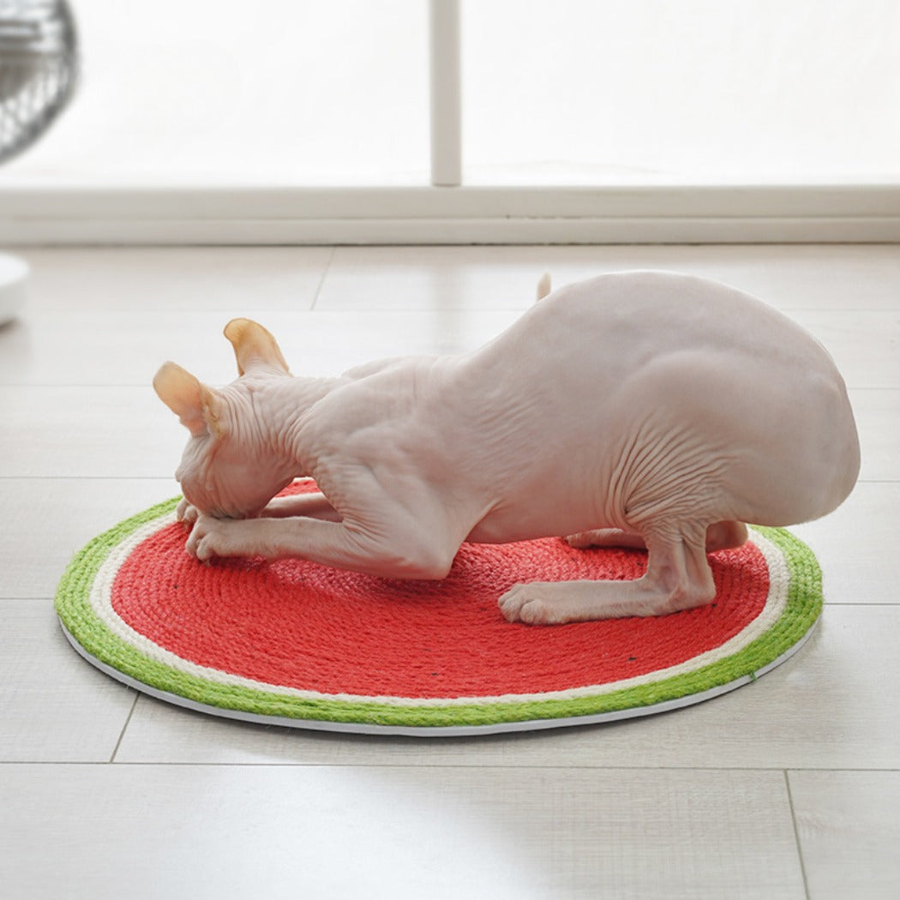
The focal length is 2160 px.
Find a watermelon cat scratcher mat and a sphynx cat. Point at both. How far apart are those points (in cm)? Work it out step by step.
Watermelon cat scratcher mat: pixel (417, 633), depth ≈ 135.4 cm
Sphynx cat: pixel (532, 445), depth ≈ 135.0 cm
Offset across the image ≈ 13.8 cm
Depth offset = 135.4 − 135.0 = 0.4 cm
Straight-line distance = √(offset across the image² + depth offset²) = √(13.8² + 0.4²) = 13.8 cm
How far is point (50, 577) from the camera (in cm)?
145.1
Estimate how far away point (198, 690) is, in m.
1.292
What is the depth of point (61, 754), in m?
1.262
